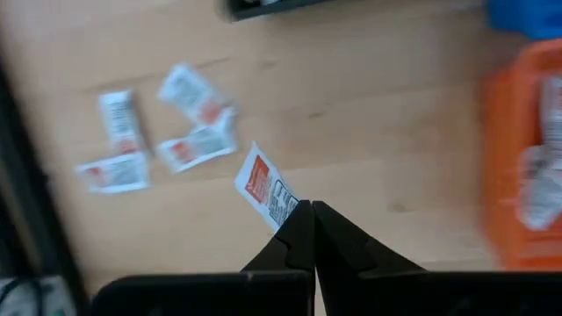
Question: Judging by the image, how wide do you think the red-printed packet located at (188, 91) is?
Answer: 0.033 m

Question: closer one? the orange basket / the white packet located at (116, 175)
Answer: the orange basket

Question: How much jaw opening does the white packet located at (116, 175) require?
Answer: 0.032 m

